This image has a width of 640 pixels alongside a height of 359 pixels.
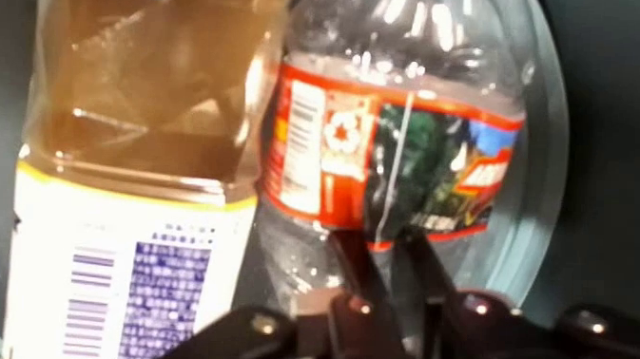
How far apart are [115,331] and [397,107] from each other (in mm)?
89

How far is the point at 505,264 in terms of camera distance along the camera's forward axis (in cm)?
22.6

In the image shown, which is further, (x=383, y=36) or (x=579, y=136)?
(x=579, y=136)

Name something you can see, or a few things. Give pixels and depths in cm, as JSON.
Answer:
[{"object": "red label", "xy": [344, 151], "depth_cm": 16.8}, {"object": "white label", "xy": [102, 282], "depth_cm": 16.7}]

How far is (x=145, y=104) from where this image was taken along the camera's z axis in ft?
0.532

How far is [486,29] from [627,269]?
8.5cm

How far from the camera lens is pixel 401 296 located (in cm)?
16.6

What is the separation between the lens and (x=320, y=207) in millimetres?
172

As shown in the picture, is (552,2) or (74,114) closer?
(74,114)

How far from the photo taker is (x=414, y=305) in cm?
15.4

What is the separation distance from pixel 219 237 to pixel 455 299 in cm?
6.2

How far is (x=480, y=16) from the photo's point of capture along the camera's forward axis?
0.579 feet

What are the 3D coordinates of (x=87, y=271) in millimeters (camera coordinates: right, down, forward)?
(-57, 22, 165)

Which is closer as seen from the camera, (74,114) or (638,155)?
(74,114)

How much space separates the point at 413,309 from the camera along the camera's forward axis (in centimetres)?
15.7

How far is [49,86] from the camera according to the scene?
0.163 m

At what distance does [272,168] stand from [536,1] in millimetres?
87

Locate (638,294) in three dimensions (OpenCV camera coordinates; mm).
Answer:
(90, 33, 207)
